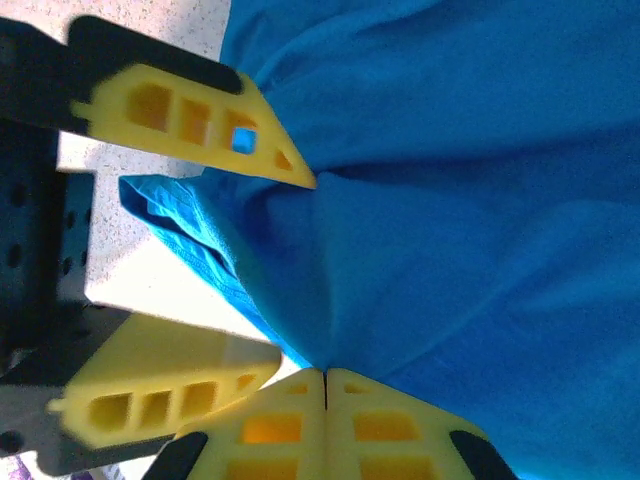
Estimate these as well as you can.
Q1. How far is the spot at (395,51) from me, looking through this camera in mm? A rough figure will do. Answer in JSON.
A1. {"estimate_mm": 221}

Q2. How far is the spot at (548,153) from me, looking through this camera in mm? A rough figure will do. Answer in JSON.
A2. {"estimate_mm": 195}

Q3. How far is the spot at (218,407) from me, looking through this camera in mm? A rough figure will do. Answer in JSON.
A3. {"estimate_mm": 119}

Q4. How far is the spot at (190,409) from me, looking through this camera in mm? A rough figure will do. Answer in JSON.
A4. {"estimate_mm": 117}

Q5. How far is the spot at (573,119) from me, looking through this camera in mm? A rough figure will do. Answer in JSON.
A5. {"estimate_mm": 187}

